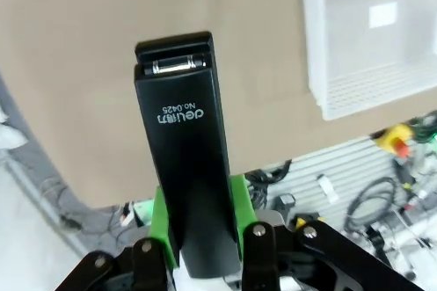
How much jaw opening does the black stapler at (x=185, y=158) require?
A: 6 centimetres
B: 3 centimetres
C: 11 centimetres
B
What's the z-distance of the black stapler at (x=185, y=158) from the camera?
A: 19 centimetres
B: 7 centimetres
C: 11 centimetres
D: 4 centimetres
C
